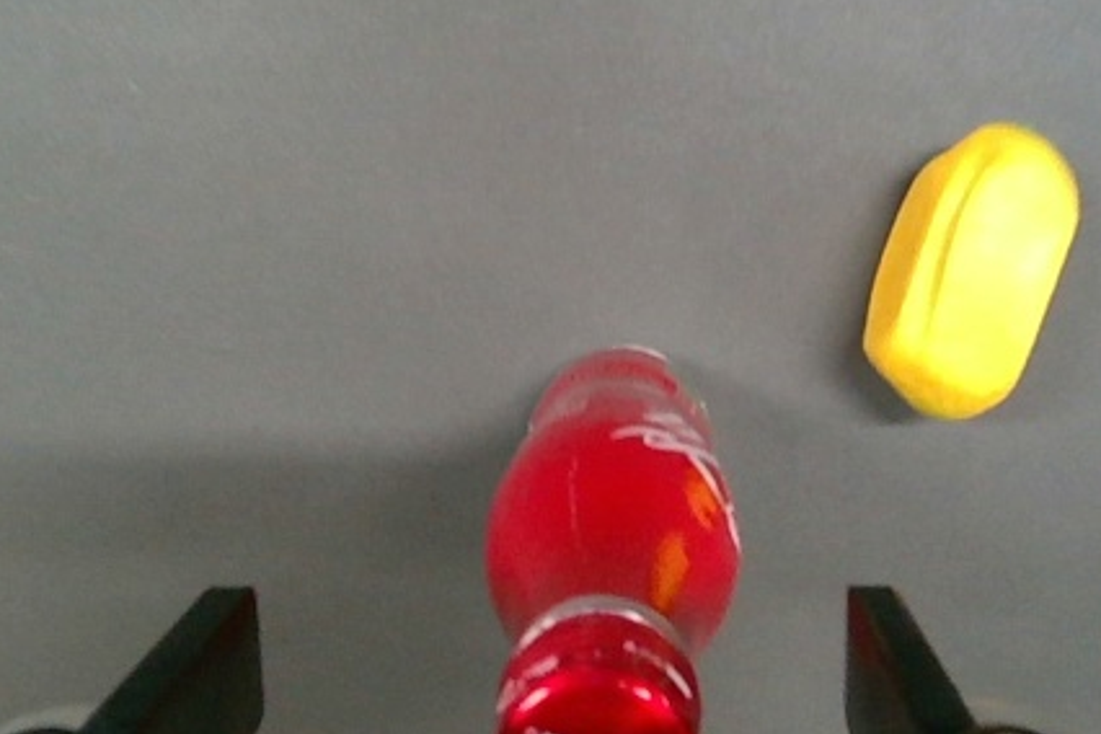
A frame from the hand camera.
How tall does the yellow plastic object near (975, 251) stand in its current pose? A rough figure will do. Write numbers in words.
Four centimetres

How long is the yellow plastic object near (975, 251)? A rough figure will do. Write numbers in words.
Eight centimetres

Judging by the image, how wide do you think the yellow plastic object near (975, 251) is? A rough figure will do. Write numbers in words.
Five centimetres

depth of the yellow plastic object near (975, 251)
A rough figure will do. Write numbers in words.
Twenty-seven centimetres

